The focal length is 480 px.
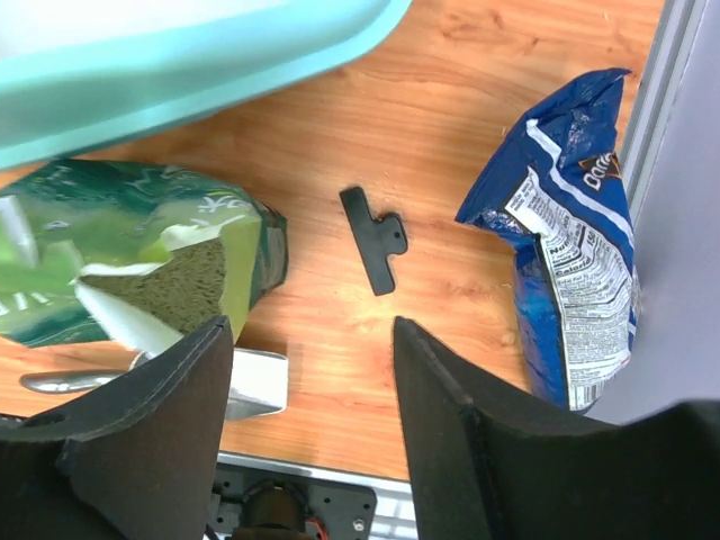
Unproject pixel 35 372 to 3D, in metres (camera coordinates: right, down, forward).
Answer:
(-0.306, 0.097, 0.425)

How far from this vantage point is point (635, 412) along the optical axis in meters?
0.479

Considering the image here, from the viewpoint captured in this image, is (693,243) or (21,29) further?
(693,243)

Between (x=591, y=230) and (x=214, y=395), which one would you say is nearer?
(x=214, y=395)

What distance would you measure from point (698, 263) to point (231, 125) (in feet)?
1.390

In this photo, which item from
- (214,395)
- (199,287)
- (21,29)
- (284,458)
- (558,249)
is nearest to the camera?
(214,395)

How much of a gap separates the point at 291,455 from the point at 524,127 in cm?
36.0

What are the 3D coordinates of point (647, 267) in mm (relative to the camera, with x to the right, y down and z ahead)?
(282, -3, 504)

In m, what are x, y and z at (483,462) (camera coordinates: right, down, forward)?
(0.017, 0.027, 0.070)

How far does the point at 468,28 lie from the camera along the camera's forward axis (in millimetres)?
424

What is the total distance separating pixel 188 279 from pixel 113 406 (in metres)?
0.143

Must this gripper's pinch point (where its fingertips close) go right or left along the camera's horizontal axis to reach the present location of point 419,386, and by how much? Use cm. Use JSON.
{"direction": "right", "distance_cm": 3.4}

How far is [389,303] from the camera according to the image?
46.0 cm

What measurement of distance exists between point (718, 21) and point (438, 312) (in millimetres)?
371

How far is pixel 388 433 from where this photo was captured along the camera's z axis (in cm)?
48.4

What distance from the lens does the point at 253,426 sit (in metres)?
0.465

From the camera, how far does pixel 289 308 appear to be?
1.471ft

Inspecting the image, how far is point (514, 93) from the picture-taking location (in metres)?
0.440

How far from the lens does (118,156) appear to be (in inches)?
15.89

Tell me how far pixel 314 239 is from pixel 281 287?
54 mm

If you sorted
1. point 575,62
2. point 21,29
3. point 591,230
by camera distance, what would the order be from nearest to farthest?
point 591,230
point 21,29
point 575,62

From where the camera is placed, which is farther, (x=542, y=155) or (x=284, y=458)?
(x=284, y=458)

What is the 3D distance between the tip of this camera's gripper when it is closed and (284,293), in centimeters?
30.1

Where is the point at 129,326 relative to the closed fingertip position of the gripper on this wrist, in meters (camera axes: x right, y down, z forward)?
(-0.076, 0.007, 0.047)

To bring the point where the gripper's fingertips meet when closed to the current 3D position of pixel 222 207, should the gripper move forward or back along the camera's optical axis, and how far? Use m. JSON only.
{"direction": "forward", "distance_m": 0.098}

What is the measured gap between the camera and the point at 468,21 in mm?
423

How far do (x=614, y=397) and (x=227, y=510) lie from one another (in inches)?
15.90
